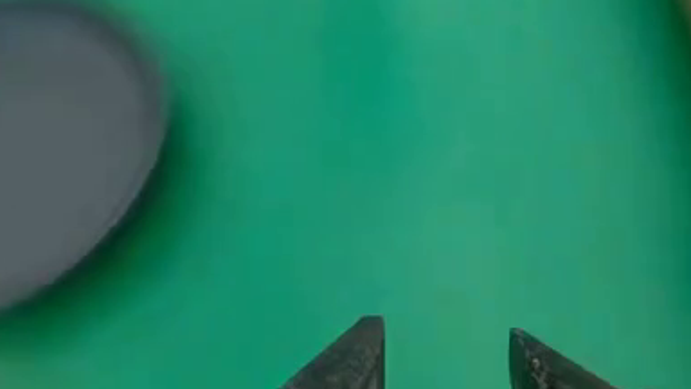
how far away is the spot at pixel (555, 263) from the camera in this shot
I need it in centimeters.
about 24.3 cm
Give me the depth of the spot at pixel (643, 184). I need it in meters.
about 0.255 m
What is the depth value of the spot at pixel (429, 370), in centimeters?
about 23.3 cm
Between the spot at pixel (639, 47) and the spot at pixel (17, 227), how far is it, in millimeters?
about 323 mm
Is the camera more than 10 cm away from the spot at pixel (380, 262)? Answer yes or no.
yes
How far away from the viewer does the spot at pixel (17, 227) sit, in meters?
about 0.288 m
